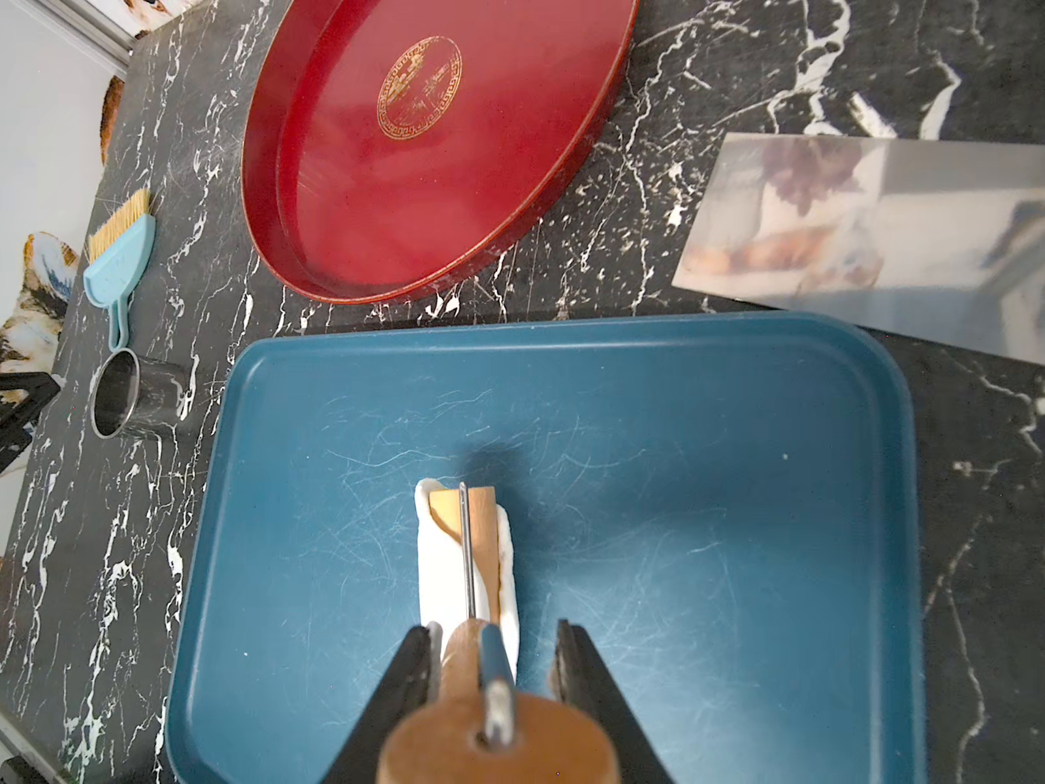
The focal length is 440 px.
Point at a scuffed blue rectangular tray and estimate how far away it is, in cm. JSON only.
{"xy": [694, 453], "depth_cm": 18.2}
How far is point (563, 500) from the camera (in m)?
0.20
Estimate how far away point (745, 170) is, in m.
0.20
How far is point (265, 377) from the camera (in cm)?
31.6
